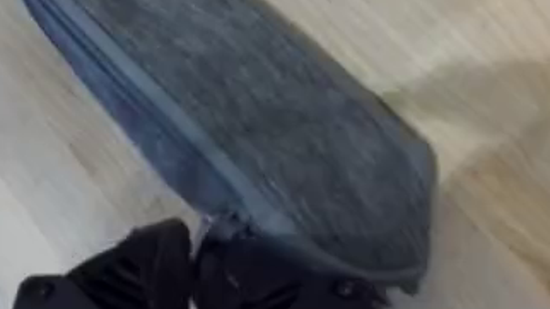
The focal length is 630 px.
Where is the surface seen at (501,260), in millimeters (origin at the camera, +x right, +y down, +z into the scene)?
(94, 45, 277)

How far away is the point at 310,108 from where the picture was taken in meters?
0.240

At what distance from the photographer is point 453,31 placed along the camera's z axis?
0.274 m

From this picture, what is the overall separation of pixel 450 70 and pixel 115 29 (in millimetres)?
141

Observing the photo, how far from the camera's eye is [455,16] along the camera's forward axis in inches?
10.78

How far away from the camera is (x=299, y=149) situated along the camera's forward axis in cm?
22.9

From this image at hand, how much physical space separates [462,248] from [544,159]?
48mm

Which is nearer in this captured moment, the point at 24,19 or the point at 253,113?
the point at 253,113

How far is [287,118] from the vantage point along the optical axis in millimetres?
233

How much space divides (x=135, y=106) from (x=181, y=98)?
0.018 m

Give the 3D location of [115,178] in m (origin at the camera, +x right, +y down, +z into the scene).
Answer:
(-0.083, 0.012, 0.318)

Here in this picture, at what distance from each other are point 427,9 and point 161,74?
4.88 inches

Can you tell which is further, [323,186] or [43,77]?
[43,77]

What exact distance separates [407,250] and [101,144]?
165 mm

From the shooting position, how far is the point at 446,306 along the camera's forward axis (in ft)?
0.932

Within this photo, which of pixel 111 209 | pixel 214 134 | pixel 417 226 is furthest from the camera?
pixel 111 209

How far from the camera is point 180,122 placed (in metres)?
0.215

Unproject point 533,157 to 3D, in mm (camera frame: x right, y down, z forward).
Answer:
(104, 2, 271)

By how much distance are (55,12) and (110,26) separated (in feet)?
0.078

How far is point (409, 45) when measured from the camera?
279mm

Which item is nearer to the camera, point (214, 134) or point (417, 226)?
point (214, 134)

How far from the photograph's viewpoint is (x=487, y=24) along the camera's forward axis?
0.890 ft

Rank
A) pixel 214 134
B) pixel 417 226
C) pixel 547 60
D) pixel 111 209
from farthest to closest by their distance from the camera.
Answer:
pixel 111 209 > pixel 547 60 > pixel 417 226 > pixel 214 134
